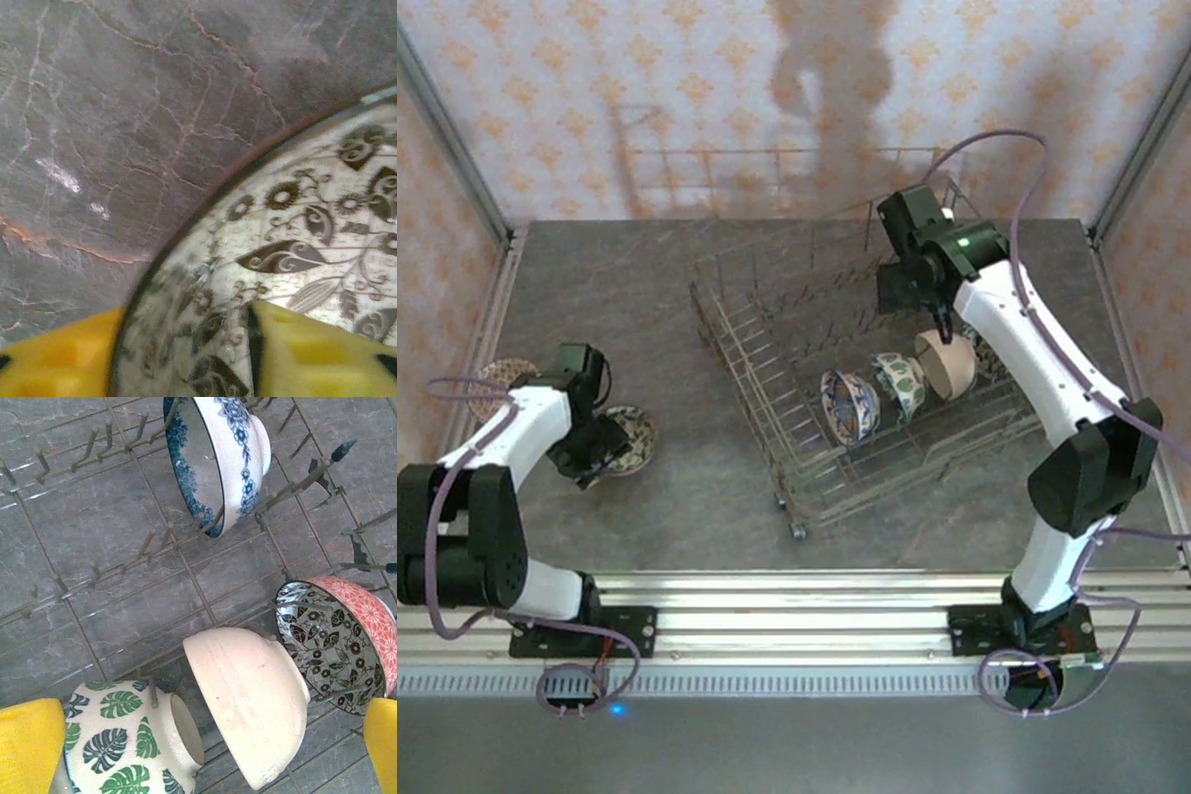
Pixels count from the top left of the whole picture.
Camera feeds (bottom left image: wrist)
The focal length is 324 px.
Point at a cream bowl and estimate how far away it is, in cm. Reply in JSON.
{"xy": [248, 695], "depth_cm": 19.2}
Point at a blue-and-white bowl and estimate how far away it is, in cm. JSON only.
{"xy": [219, 455], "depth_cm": 19.8}
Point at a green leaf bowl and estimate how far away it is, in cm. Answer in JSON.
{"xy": [132, 744], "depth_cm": 19.0}
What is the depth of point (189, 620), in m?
0.330
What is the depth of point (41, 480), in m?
0.323
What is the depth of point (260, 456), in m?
0.222
